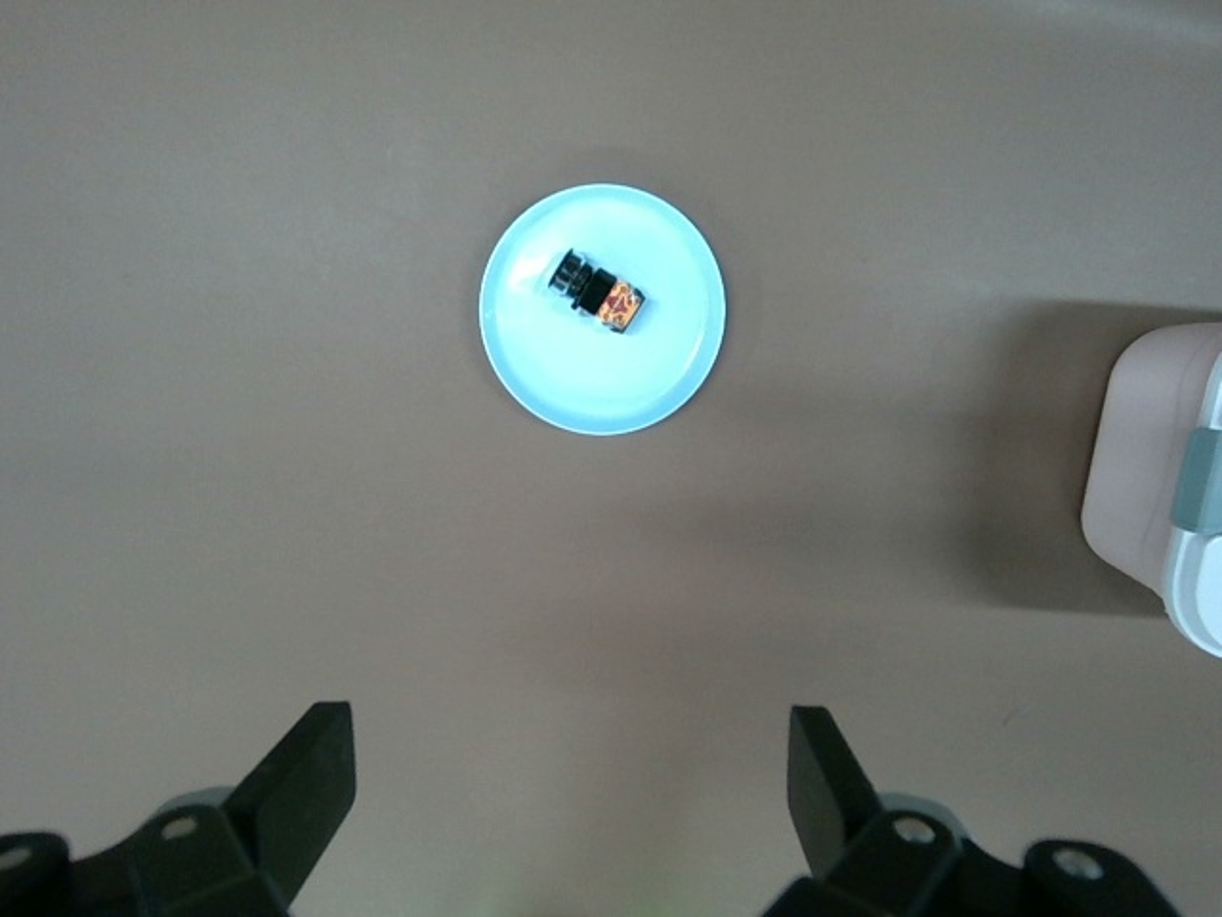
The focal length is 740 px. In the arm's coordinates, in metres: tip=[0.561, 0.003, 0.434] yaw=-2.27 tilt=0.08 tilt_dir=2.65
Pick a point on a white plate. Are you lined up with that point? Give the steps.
White plate: pixel (583, 377)
Spot straight below the gripper: (594, 451)
Gap right in the picture: about -0.008 m
Gap up in the picture: about 0.060 m
Picture right, in the arm's axes = (cos(yaw), sin(yaw)) = (cos(-2.27), sin(-2.27)) = (-0.644, -0.765)
Picture up, in the arm's axes = (-sin(yaw), cos(yaw)) = (0.765, -0.644)
Move = gap right * picture right + gap up * picture up = -0.008 * (-0.644, -0.765) + 0.060 * (0.765, -0.644) = (0.051, -0.033) m
New position = tip + move = (0.561, 0.003) + (0.051, -0.033) = (0.612, -0.030) m
Length of the move = sqrt(0.051^2 + (-0.033)^2) = 0.061 m
Lined up (within 0.02 m)? 0.061 >= 0.02, so no
